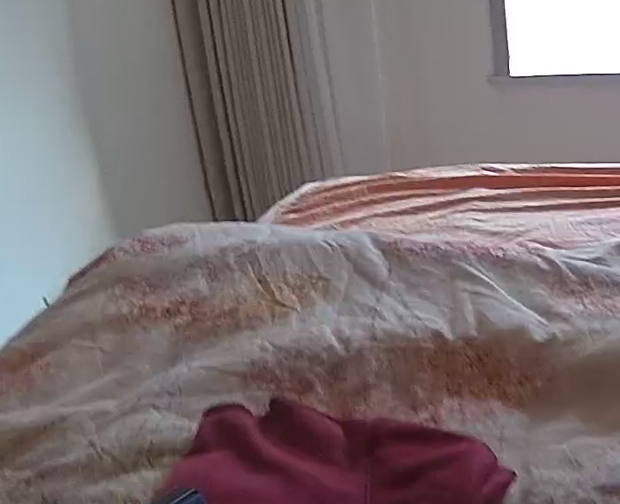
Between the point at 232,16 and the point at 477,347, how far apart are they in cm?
245.7

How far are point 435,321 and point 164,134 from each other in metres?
2.288

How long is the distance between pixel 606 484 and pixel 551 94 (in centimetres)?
249.4

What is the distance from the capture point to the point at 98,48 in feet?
7.651

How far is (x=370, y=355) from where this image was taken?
0.674 meters

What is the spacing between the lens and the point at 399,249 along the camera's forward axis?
86.5 cm

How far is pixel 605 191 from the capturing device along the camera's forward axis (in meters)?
1.398

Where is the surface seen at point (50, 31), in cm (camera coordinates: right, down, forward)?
(-89.7, -75.5, 205.0)

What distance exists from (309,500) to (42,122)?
188.9cm

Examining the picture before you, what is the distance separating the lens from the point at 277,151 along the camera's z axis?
293.6 centimetres

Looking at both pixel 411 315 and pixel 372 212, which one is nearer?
pixel 411 315

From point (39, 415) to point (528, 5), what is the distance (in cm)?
269.8

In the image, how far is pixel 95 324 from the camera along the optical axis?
81.8cm

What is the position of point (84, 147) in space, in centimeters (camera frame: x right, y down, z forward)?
(-80.6, -37.9, 225.1)

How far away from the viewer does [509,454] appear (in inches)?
20.67

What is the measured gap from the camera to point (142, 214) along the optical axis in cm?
260.0

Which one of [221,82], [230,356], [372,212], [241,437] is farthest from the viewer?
[221,82]

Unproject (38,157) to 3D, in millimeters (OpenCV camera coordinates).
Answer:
(-882, -318, 2009)

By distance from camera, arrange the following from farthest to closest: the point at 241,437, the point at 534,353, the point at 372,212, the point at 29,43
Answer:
1. the point at 29,43
2. the point at 372,212
3. the point at 534,353
4. the point at 241,437

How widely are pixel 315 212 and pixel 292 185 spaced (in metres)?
1.415

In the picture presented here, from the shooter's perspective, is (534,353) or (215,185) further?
(215,185)

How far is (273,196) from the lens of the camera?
9.901 ft

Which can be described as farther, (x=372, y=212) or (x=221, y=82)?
(x=221, y=82)
